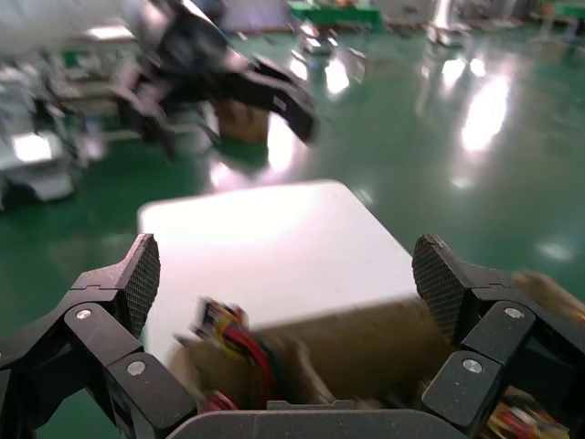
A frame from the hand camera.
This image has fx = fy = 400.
Query: Is pixel column 190, row 252 more remote from the camera than pixel column 252, row 310? Return a boolean.
Result: True
Query: Is pixel column 323, row 238 more remote from the camera than pixel column 262, row 278? Return a boolean.
Result: True
Query: Is pixel column 246, row 345 more remote from the camera than pixel column 255, row 304? Return a boolean.
Result: False
Query: how far away is pixel column 161, row 234 from the camera in this shot
Report lengths in millimeters.
Result: Pixel column 161, row 234 appears at a camera distance of 891 millimeters.
